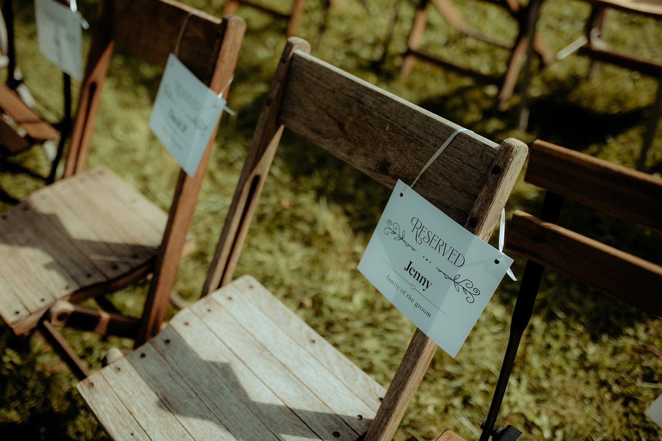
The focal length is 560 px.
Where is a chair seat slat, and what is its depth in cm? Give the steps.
Location: (296, 359)
Endpoints: (219, 290), (367, 424)
Apparent span = √((367 − 219)² + (424 − 290)²) = 200 px
Actual span ≈ 23.0 cm
Depth = focal length × actual span ÷ apparent span = 560 × 23.0 ÷ 200 = 64.4 cm
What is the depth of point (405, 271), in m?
0.54
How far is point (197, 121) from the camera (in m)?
0.68
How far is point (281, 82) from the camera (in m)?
0.64
